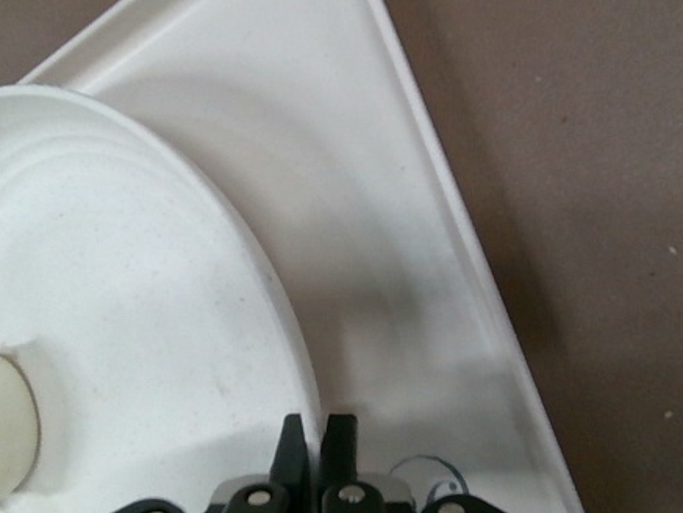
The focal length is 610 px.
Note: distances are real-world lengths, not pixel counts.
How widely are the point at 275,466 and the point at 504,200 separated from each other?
83 mm

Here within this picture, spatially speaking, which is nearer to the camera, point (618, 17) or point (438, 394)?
point (618, 17)

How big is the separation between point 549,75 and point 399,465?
10.9cm

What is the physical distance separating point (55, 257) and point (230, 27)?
0.309ft

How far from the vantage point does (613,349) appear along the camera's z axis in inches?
5.61

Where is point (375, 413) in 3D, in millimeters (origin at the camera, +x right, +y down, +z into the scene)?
(10, 43, 170)

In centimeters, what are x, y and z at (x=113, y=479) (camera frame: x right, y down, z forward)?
(-7.4, 7.2, 20.0)

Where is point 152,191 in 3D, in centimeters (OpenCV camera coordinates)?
(-5.6, -1.9, 18.1)

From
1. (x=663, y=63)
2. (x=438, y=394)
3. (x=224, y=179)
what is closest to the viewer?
(x=663, y=63)

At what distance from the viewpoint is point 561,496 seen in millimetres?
149

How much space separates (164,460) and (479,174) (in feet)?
0.421

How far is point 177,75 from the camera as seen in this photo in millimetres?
191

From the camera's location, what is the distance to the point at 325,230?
0.562 ft

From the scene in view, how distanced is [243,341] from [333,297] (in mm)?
29

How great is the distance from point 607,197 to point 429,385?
0.066 metres

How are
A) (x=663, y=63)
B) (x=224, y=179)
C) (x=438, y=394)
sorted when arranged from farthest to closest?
1. (x=224, y=179)
2. (x=438, y=394)
3. (x=663, y=63)

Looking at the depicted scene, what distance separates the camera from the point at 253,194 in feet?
0.595

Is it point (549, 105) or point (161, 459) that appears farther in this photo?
point (161, 459)

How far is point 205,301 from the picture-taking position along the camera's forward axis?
179mm

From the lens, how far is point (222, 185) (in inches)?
7.32

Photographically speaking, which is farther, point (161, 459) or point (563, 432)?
point (161, 459)

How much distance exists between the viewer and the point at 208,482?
0.604 ft

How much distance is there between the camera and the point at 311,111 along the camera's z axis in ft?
0.557
